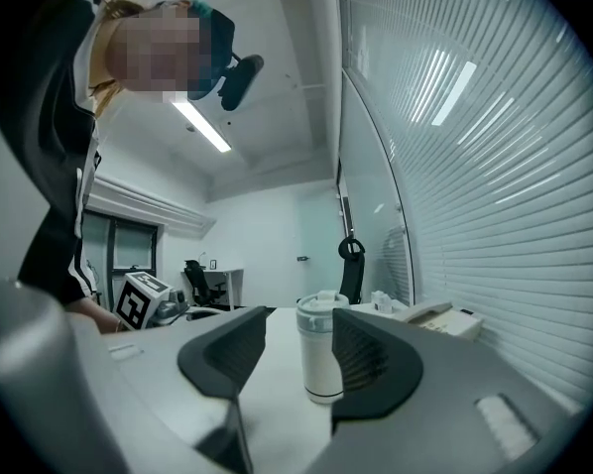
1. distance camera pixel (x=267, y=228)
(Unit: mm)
2823
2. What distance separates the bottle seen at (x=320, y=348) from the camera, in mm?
190
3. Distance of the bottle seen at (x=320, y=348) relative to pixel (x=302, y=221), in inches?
99.4
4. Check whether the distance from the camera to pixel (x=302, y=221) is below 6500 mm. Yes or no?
yes
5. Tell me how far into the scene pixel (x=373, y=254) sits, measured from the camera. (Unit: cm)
105.4
